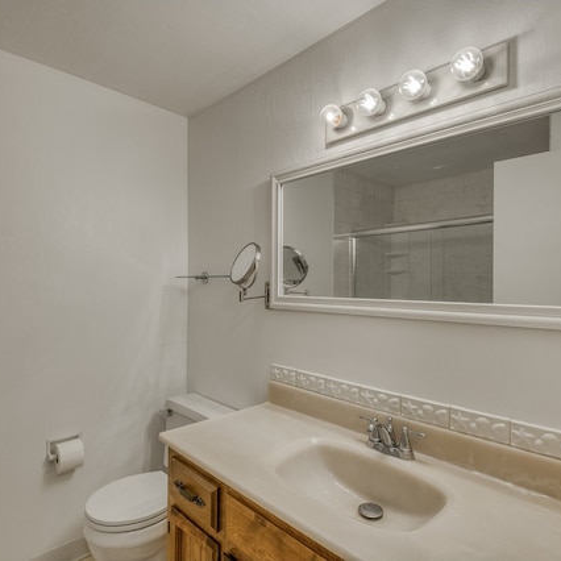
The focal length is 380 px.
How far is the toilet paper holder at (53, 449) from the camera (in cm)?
175.4
